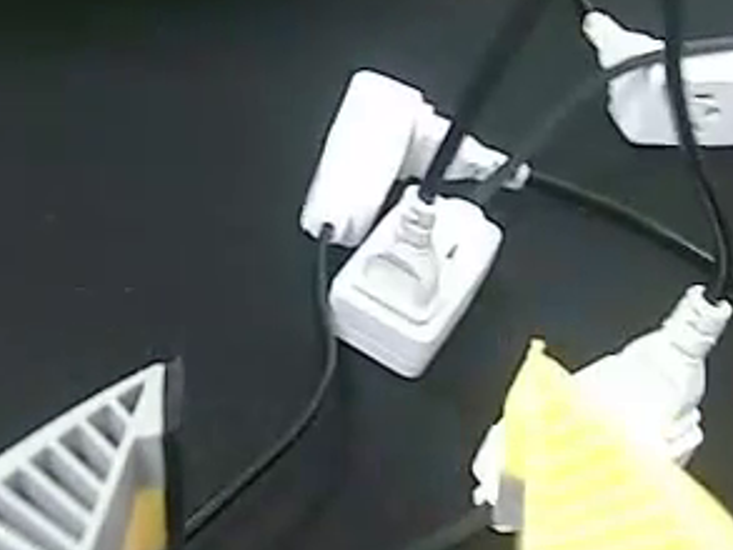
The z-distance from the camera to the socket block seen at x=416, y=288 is 28.6 centimetres.
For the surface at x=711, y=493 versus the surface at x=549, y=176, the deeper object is the surface at x=549, y=176.
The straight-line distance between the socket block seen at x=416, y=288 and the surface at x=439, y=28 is 15.4 centimetres.
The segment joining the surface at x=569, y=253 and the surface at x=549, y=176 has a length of 2.8 centimetres.
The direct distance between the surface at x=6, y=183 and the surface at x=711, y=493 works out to 20.4 centimetres.
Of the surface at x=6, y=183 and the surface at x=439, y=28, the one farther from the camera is the surface at x=439, y=28.
